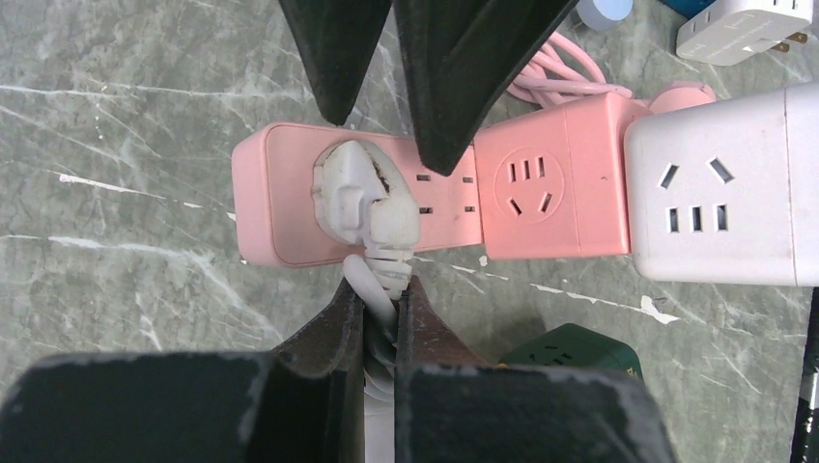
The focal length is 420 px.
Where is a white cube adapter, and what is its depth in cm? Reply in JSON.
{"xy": [724, 188], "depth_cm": 12.0}
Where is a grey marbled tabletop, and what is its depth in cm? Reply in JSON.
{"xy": [116, 145], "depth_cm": 27.5}
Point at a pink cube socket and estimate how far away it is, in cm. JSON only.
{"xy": [551, 188], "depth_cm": 15.8}
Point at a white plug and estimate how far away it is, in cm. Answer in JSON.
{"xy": [362, 198], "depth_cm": 12.2}
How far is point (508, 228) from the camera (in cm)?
17.4
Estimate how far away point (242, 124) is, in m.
0.284
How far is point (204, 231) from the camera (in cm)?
27.6
